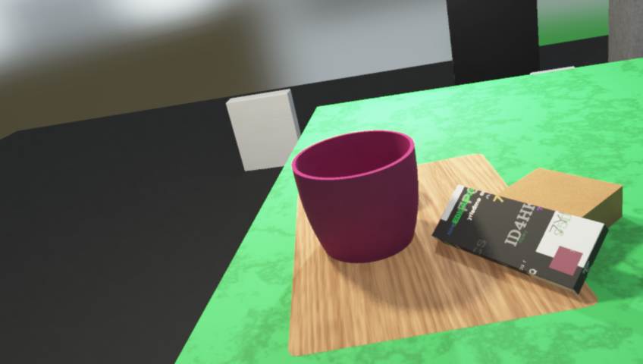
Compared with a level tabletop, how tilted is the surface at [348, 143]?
about 89°

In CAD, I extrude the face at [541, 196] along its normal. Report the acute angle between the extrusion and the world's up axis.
about 0°

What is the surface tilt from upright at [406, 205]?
about 7°

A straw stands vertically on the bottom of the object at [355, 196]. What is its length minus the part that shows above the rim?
about 4.5 in

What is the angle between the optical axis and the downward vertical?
about 67°

